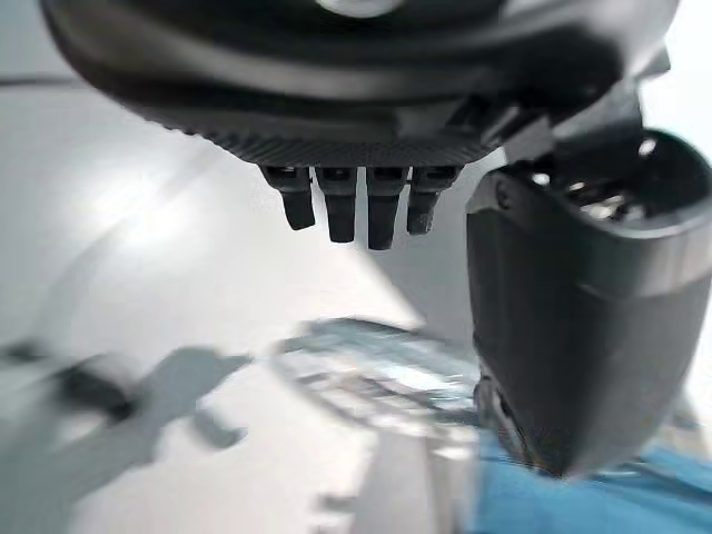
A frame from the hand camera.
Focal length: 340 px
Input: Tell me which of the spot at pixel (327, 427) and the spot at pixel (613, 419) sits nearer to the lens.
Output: Pretty sure it's the spot at pixel (613, 419).
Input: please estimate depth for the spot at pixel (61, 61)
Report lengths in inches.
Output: That's 19.6 inches.
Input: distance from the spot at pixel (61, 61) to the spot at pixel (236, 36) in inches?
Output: They're about 27.9 inches apart.
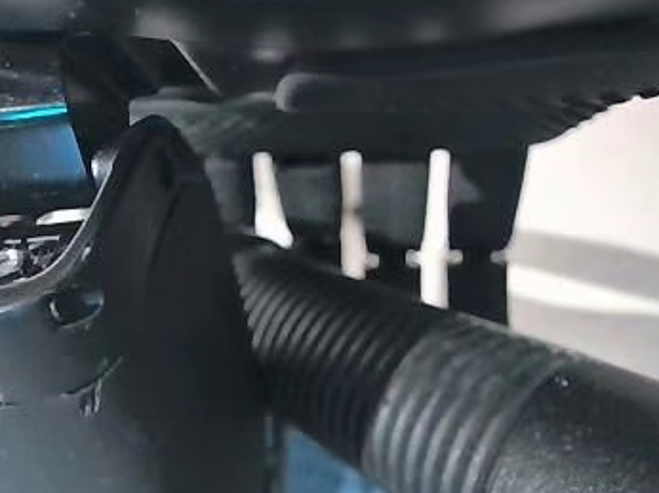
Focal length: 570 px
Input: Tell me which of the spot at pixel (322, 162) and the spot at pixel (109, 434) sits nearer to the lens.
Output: Pretty sure it's the spot at pixel (109, 434).
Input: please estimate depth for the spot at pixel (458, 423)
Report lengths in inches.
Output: That's 2.7 inches.
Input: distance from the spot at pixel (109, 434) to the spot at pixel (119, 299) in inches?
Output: They're about 0.6 inches apart.
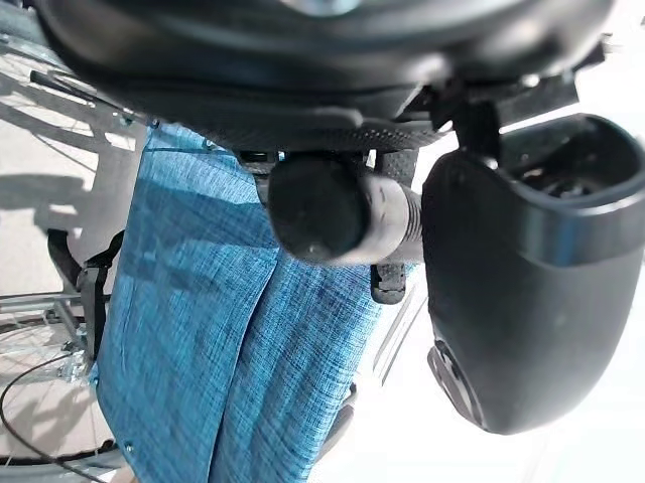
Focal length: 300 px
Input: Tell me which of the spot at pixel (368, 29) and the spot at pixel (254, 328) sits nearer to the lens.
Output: Pretty sure it's the spot at pixel (368, 29).
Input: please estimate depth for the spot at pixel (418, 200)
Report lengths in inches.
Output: That's 4.5 inches.
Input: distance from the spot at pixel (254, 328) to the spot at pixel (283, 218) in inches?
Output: They're about 6.9 inches apart.
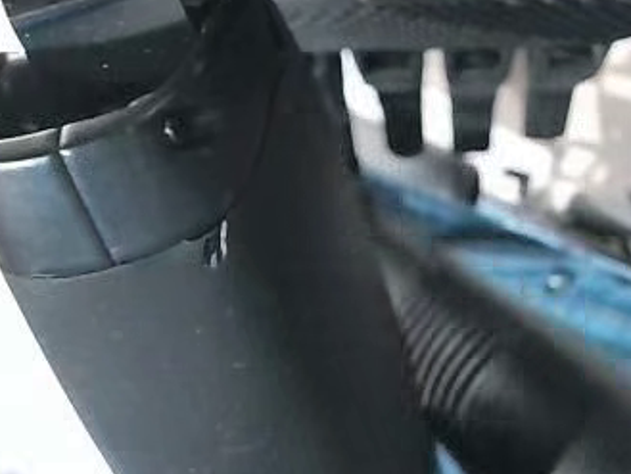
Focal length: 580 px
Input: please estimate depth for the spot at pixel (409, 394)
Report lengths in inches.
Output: That's 3.1 inches.
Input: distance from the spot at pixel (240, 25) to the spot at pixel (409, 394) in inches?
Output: They're about 2.0 inches apart.
